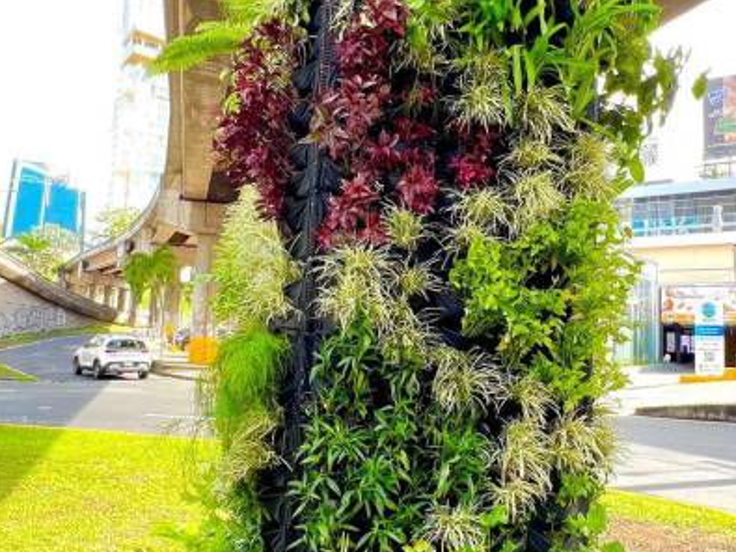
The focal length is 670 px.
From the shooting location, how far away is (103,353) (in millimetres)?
21273

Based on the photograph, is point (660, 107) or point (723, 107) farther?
point (723, 107)

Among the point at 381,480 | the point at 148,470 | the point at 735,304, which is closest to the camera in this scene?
the point at 381,480

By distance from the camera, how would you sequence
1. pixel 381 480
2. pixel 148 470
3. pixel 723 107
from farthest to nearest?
pixel 723 107, pixel 148 470, pixel 381 480

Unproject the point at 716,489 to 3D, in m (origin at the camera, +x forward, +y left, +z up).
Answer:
(7.44, -4.04, -2.47)

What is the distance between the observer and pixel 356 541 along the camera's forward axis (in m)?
2.30

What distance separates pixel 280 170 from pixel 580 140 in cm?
112

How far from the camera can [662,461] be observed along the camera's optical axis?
920cm

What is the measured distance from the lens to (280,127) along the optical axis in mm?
2556

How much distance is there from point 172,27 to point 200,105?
4169mm

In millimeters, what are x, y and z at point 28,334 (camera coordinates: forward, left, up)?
(40203, 18955, -3307)

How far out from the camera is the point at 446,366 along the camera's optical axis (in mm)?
2304

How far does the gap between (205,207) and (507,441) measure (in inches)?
993

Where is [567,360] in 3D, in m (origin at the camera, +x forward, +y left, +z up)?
(2.36, -0.72, -0.30)

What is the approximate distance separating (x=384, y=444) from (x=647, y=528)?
13.6ft

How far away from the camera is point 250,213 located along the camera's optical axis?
2606 millimetres

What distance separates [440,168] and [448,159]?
1.8 inches

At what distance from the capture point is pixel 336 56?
245cm

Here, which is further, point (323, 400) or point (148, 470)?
point (148, 470)

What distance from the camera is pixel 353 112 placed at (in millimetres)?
2310

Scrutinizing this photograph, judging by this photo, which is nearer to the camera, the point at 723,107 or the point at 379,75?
the point at 379,75

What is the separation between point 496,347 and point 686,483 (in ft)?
22.0

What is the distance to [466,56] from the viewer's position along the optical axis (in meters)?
2.43
